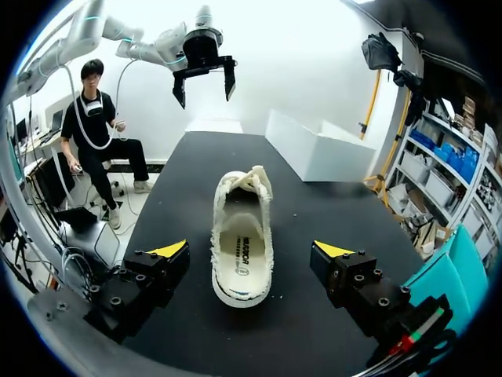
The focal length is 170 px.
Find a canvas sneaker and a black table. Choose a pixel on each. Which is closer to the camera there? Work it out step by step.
Canvas sneaker: at (241, 228), depth ≈ 22.6 cm
Black table: at (329, 212), depth ≈ 35.9 cm
Compare the depths: 22.6 < 35.9
Answer: canvas sneaker
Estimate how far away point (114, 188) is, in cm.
126.7
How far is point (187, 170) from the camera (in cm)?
42.2
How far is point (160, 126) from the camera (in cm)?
145.5
